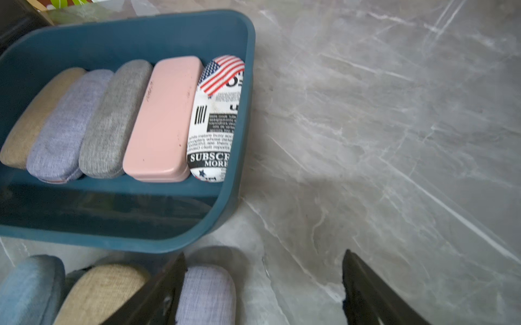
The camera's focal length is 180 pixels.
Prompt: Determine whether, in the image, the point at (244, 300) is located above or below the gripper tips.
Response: The point at (244, 300) appears below the gripper tips in the image.

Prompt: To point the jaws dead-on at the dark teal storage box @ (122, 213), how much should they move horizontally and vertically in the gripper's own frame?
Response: Move 16.1 cm left and 5.7 cm down.

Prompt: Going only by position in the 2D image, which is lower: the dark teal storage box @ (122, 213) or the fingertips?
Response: In the 2D image, the fingertips appear lower than the dark teal storage box @ (122, 213).

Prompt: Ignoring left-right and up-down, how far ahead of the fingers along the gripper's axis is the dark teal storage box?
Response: The dark teal storage box: 10.1 cm.

